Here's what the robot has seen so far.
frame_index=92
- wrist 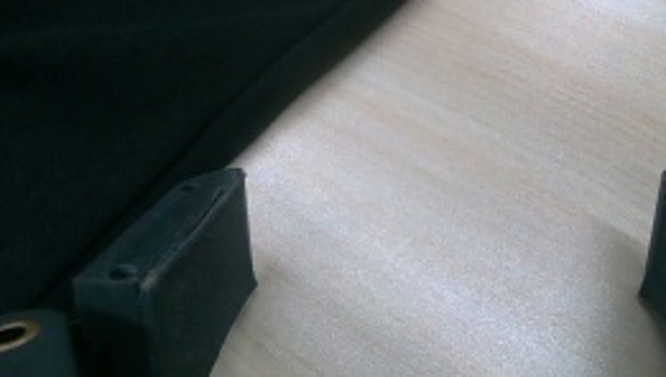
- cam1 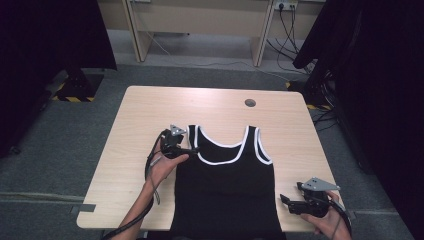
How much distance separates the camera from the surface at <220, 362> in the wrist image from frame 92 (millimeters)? about 115 mm
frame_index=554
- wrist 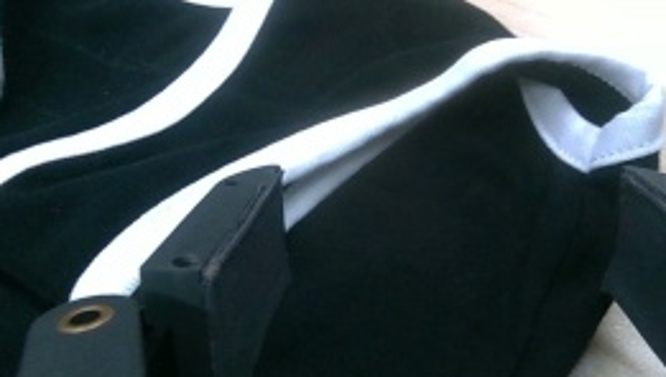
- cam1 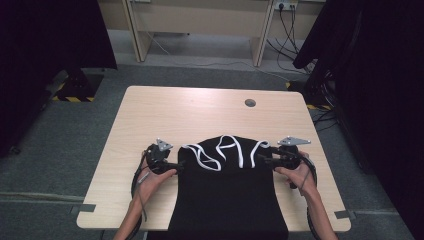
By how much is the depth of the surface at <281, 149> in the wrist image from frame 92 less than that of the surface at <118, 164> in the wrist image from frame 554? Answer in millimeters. 34 mm
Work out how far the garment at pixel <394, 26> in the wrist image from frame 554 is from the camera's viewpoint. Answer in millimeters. about 171 mm
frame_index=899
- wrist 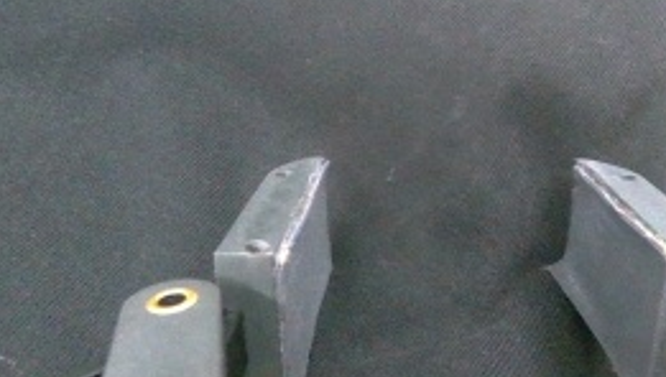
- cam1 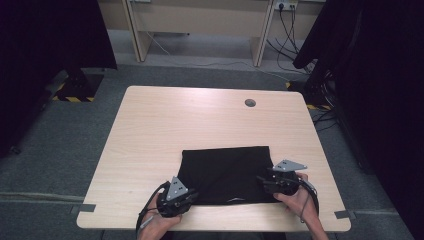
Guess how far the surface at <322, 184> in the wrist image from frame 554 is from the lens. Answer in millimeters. about 139 mm
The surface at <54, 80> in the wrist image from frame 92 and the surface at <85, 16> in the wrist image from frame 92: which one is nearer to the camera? the surface at <54, 80> in the wrist image from frame 92
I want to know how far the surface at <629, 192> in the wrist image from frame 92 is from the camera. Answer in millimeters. about 119 mm
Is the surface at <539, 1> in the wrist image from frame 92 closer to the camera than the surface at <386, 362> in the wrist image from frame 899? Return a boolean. false
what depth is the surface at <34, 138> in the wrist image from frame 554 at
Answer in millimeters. about 181 mm
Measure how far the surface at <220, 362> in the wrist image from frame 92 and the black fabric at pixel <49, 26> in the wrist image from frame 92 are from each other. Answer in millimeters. about 90 mm
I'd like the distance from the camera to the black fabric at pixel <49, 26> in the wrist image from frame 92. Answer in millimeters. about 139 mm
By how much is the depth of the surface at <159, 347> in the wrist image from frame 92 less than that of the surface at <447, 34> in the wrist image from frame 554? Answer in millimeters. 99 mm
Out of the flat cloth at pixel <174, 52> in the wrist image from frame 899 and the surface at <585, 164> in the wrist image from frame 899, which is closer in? the surface at <585, 164> in the wrist image from frame 899
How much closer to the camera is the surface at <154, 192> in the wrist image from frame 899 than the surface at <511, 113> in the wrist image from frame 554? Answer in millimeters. 25 mm
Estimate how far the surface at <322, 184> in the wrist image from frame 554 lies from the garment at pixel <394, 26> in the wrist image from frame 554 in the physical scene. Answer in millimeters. about 63 mm
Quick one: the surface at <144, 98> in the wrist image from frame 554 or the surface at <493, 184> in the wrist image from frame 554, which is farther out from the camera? the surface at <144, 98> in the wrist image from frame 554
